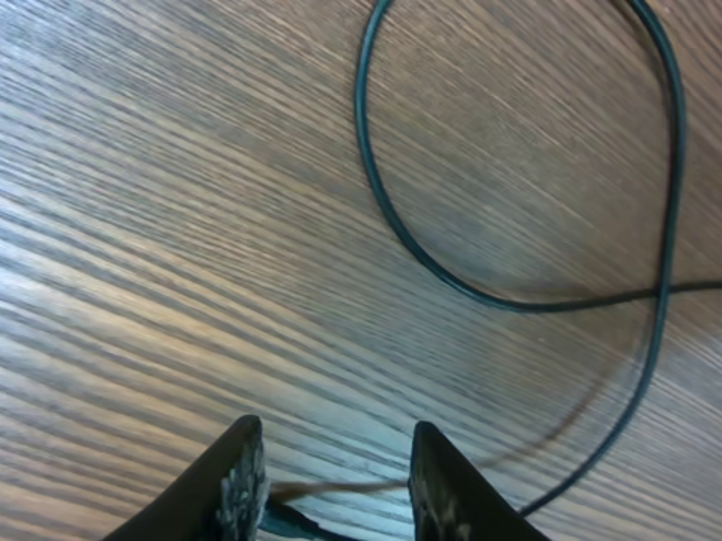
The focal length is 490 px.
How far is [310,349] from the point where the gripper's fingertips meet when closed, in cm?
6.5

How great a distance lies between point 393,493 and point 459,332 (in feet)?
0.235

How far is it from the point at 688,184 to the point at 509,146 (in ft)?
0.251

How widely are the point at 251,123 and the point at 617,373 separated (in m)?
0.173

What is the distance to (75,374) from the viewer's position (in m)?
0.140

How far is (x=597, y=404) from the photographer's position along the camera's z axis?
20.5cm

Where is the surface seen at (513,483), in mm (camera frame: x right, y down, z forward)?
(65, 90, 208)

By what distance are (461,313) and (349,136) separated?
0.237 feet

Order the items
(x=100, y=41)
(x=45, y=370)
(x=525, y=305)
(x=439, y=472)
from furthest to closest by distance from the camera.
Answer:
(x=525, y=305) > (x=45, y=370) > (x=100, y=41) > (x=439, y=472)

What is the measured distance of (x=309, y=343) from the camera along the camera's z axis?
157 millimetres

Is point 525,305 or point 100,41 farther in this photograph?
point 525,305

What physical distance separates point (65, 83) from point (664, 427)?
0.861 feet

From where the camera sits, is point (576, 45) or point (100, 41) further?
point (576, 45)

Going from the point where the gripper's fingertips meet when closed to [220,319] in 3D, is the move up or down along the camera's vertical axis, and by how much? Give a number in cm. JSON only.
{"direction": "up", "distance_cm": 1.9}

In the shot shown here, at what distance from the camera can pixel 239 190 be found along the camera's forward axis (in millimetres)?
135

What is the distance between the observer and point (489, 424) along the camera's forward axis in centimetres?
19.2

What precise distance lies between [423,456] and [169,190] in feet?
0.308

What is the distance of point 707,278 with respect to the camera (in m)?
0.198

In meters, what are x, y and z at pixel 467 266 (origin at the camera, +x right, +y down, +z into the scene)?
(0.035, -0.001, 0.164)

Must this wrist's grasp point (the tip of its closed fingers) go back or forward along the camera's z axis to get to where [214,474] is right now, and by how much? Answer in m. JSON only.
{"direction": "back", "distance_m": 0.027}

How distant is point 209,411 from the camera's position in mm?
156

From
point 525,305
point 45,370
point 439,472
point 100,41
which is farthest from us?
point 525,305

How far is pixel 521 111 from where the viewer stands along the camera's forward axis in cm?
15.0

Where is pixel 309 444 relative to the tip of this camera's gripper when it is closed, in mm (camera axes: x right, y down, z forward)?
(-14, 27, 76)

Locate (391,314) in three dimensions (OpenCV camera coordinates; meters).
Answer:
(0.010, 0.015, 0.162)

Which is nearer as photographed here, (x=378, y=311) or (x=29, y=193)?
(x=29, y=193)

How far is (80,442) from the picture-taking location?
147mm
